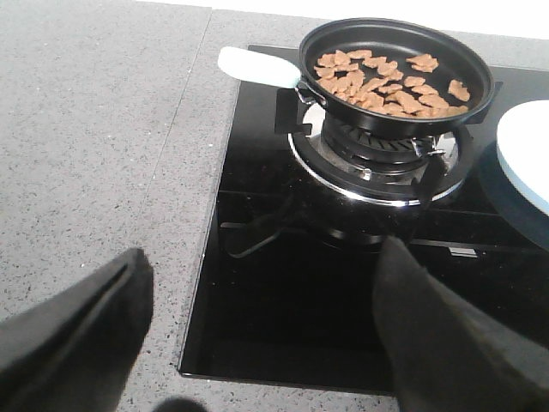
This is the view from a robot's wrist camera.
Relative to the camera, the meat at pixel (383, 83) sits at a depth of 36.9 centimeters.
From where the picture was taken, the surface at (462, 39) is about 60.7 centimeters away.
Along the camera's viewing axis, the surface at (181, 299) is 30.0 centimeters out.
